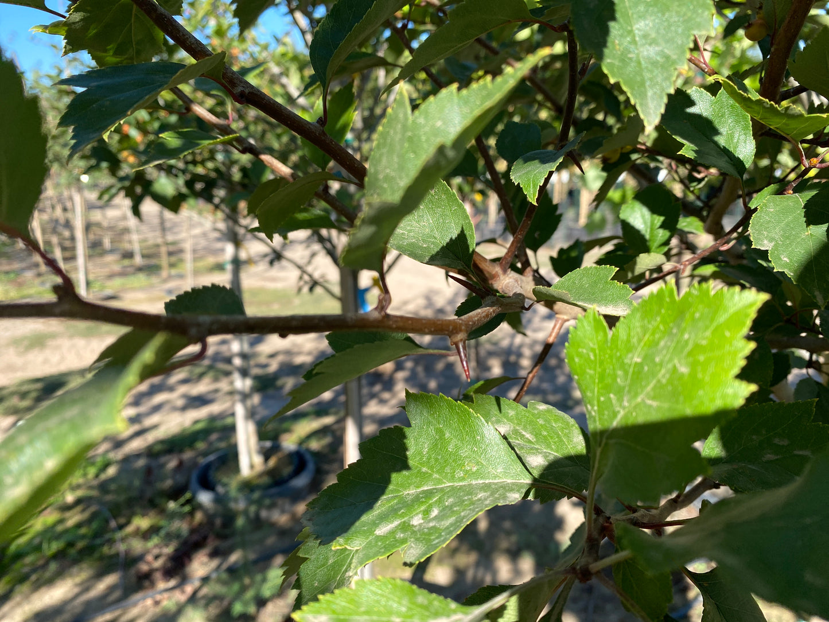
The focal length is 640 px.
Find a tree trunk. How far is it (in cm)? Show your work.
Position in the image: (242, 372)
Edge pixels: (229, 221), (249, 472)
Apparent size = √((249 - 229)² + (472 - 221)²) = 252 px
True size ≈ 88.9 cm
Depth = focal length × true size / apparent size = 640 × 88.9 / 252 = 225.8 cm
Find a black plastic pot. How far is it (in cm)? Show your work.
Position in the image: (258, 497)
Edge pixels: (193, 497), (316, 471)
Apparent size = √((316 - 193)² + (497 - 471)²) = 126 px
True size ≈ 43.5 cm
Depth = focal length × true size / apparent size = 640 × 43.5 / 126 = 221.0 cm
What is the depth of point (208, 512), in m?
2.153
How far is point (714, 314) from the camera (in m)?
0.458
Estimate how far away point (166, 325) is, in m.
0.448
